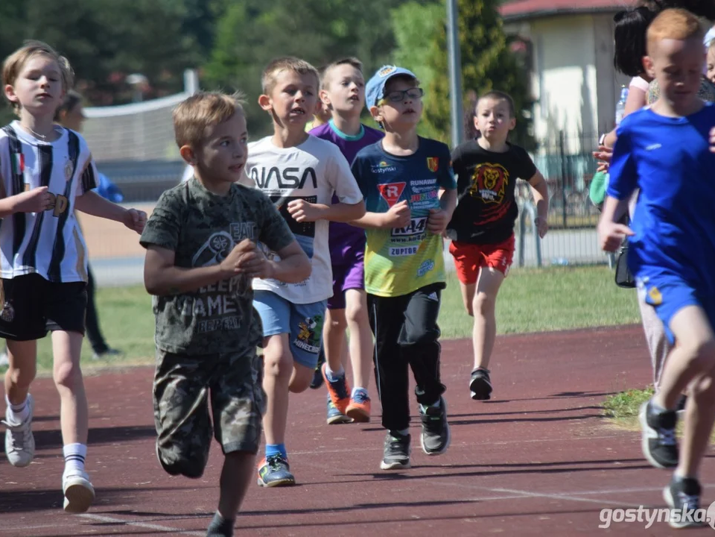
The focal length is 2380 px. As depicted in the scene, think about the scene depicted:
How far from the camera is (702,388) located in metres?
9.01

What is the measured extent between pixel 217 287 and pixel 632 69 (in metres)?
4.08

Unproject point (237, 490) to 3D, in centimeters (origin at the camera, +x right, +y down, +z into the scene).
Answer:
(-45, 83, 890)

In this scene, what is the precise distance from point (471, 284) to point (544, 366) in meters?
2.09

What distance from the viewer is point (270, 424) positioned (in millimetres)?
11513

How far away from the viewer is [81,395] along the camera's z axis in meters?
11.1

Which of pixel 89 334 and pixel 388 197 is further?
pixel 89 334

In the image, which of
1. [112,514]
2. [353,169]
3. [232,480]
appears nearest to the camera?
[232,480]

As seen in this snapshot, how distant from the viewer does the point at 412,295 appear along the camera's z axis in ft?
40.1

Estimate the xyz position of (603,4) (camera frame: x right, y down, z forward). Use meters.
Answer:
(7.37, -7.88, 71.24)

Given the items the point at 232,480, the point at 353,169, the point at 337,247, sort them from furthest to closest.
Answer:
the point at 337,247 > the point at 353,169 > the point at 232,480

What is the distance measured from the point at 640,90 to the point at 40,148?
323cm

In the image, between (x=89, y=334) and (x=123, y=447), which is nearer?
(x=123, y=447)

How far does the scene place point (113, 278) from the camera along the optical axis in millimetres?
42565

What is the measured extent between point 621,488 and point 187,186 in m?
2.40

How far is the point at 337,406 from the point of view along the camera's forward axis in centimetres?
1534

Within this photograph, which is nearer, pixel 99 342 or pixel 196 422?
pixel 196 422

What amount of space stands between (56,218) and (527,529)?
134 inches

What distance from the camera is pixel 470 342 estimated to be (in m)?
22.6

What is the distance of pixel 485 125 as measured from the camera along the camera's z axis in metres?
16.9

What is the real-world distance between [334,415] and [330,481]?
12.2 ft

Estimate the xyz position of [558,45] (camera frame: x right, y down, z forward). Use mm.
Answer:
(6318, -6998, 74919)

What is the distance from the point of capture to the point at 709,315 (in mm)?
9095
